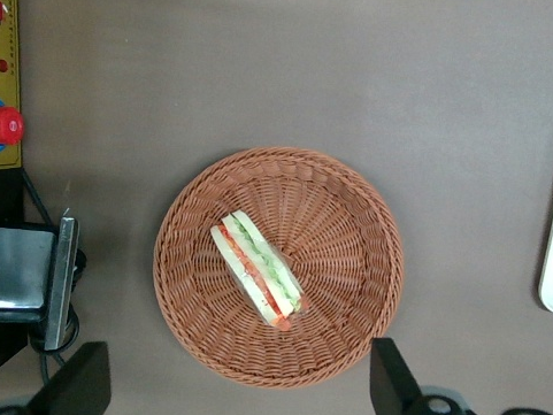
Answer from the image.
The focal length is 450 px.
Operator: Relative to the camera, is the spot at pixel [173, 340] nearer than the spot at pixel [10, 98]? Write 1 for yes and 0 for no.
Robot: 0
Operator: Distance of the spot at pixel [347, 2] from the lens?
Robot: 52.8 centimeters.
Operator: How far is the spot at pixel [494, 141] from where the picture was taken?
Robot: 55.0 centimeters.
Operator: Depth estimate for the spot at pixel [141, 221], please.
Robot: 57.6 centimeters.
Operator: Depth to the spot at pixel [140, 317], please.
Robot: 59.7 centimeters.
Operator: does the camera sit more than 90 centimeters from the spot at pixel [216, 4]
Write 1 for yes and 0 for no.
Robot: 0
